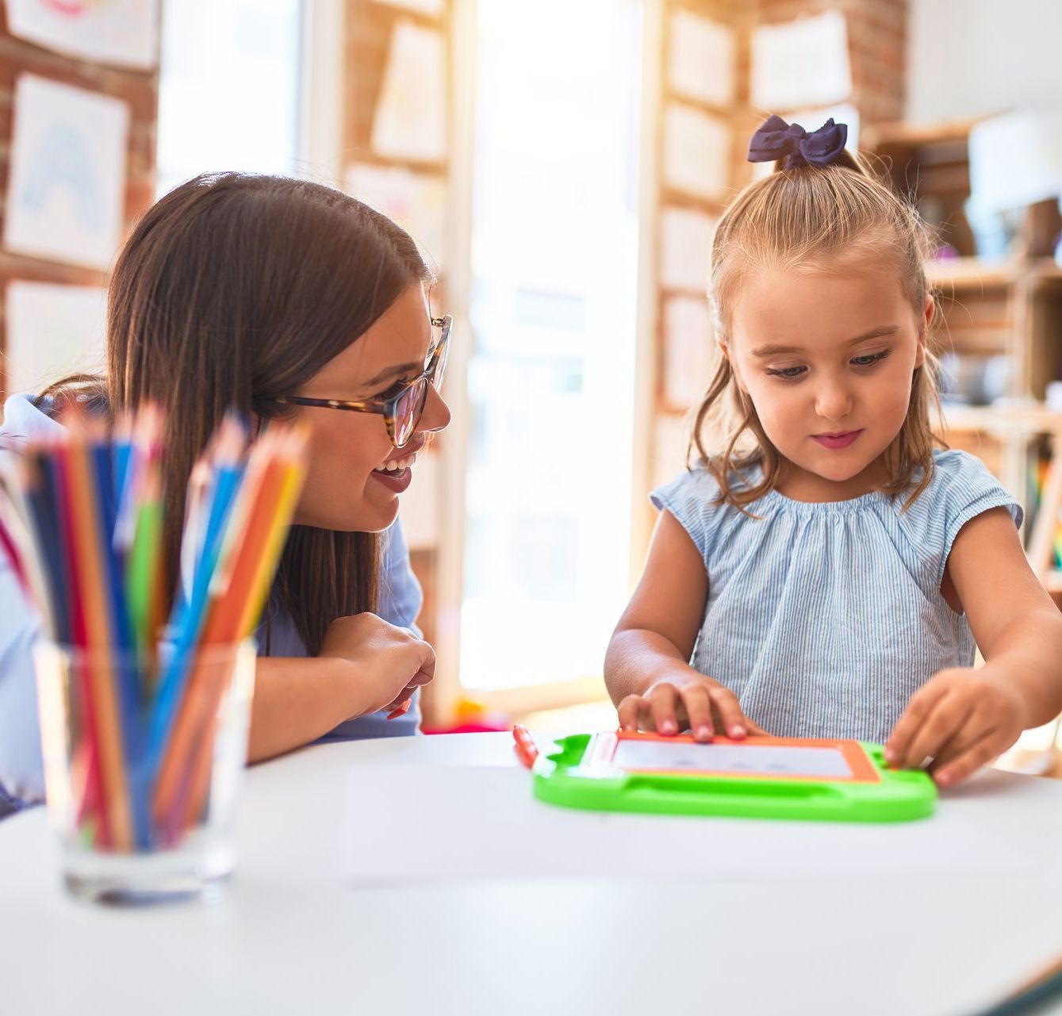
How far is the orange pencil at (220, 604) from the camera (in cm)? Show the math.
Edges: (284, 429), (159, 843)
True span across the view ≈ 16.2 cm
Span in the image = √((284 - 159)² + (843 - 429)²) = 432 px
Focal length ≈ 1200 px
Distance = focal length · true span / span in the image = 1200 · 16.2 / 432 = 45.0 cm
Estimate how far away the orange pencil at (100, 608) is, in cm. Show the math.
Edges: (73, 424), (125, 849)
True span across the view ≈ 15.9 cm
Span in the image = √((125 - 73)² + (849 - 424)²) = 428 px
Distance = focal length · true span / span in the image = 1200 · 15.9 / 428 = 44.6 cm
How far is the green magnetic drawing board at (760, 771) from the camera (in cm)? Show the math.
Edges: (534, 771), (933, 784)
True span across the view ≈ 21.6 cm
Span in the image = √((933 - 534)² + (784 - 771)²) = 399 px
Distance = focal length · true span / span in the image = 1200 · 21.6 / 399 = 65.0 cm
